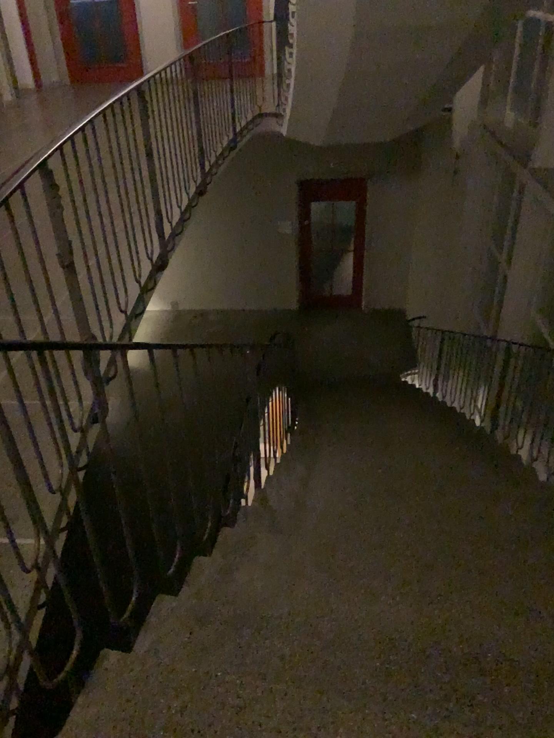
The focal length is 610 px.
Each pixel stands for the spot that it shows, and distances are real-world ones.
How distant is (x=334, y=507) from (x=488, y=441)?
215 centimetres

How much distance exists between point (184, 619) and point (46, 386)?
2.73 ft

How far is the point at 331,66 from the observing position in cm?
456

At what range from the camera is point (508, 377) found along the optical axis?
4.77 meters

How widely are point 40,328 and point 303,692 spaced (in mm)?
1105

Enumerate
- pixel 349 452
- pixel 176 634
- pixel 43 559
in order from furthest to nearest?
pixel 349 452, pixel 176 634, pixel 43 559

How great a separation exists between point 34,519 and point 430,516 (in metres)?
2.14

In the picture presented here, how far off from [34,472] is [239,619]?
0.78m

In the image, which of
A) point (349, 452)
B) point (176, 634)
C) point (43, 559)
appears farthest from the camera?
point (349, 452)

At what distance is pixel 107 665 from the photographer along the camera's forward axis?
1.47 m

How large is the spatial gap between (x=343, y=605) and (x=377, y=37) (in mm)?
3728

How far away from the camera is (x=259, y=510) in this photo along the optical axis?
2816mm

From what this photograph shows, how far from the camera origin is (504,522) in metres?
2.88

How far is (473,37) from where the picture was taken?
423cm

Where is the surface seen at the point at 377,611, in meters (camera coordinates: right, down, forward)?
(0.31, 0.76, 1.87)

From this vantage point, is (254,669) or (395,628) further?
(395,628)

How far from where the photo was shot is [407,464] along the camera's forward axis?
3.89 metres

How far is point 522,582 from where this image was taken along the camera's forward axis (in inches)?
85.8

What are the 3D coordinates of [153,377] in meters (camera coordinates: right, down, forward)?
(-0.43, 0.06, 2.13)

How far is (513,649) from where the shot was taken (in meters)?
1.67

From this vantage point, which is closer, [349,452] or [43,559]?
[43,559]

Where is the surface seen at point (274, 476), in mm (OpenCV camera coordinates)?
(-9, 655, 3500)
